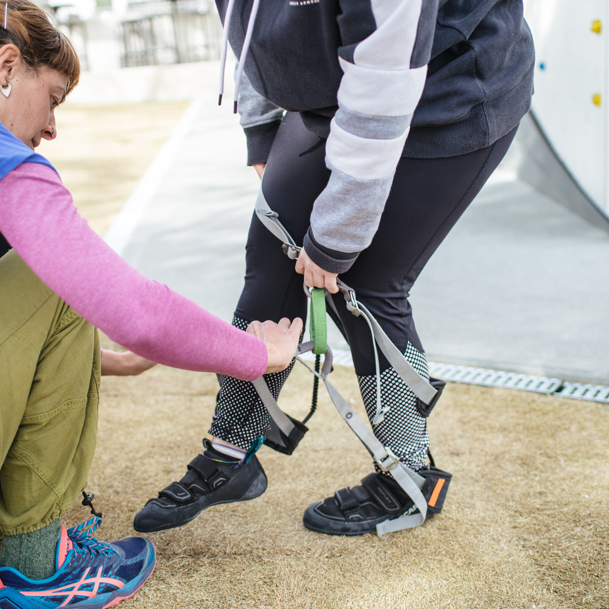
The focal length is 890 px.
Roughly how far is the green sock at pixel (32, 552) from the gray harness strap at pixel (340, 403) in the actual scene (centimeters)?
It's about 52.8 centimeters.

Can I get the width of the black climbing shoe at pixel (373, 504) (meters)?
0.093 meters, roughly.

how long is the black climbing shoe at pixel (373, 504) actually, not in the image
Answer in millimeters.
It's about 267 millimeters long.

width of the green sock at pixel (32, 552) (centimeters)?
Around 9.2 centimeters across.

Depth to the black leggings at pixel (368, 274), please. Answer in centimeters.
The camera is 142.5 centimeters from the black leggings at pixel (368, 274).

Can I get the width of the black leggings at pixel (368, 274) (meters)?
Best guess: 0.286 meters.

